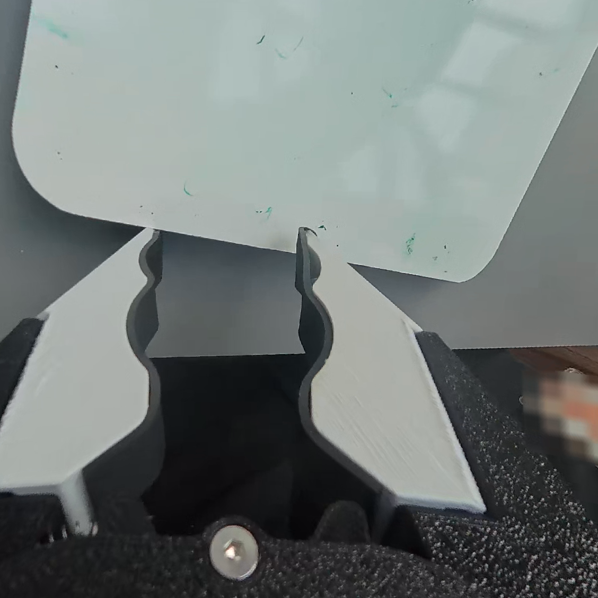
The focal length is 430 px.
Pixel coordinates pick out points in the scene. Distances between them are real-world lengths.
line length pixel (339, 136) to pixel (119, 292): 10.4cm.
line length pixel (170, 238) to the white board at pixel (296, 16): 8.4cm.
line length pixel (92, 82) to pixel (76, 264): 5.9cm.
